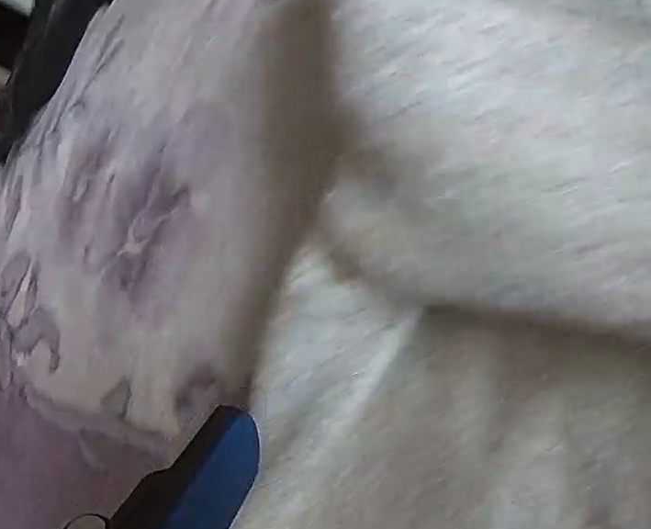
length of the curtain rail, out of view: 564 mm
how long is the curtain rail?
564 mm
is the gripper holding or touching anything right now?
it doesn't look like it's holding anything, though its tip is right by the fabric and i can't tell if it's touching.
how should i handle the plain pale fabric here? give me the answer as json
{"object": "plain pale fabric", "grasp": "pinch a raised fold", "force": "gentle", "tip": "lift slowly so it doesn't snag or drag the cloth beside it"}
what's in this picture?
a close-up of a rumpled cream or pale grey piece of fabric next to a purple and white patterned cloth, with a blue and black gripper tip poking in at the bottom.
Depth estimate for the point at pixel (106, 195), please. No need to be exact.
0.38 m
